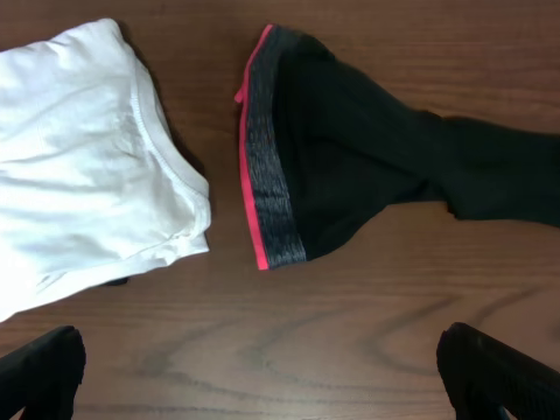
Operator: is point 99,72 closer than 600 millimeters to the camera
Robot: yes
Operator: Measure how far point 432,203 and point 281,196 are from each other. (in millimetres) No need to be exact. Reply in plain English.
Robot: It's about 157 millimeters.
Operator: what depth is point 47,37 at
(in millimetres) No need to be exact. Reply in plain English.
Robot: The depth is 386 millimeters.
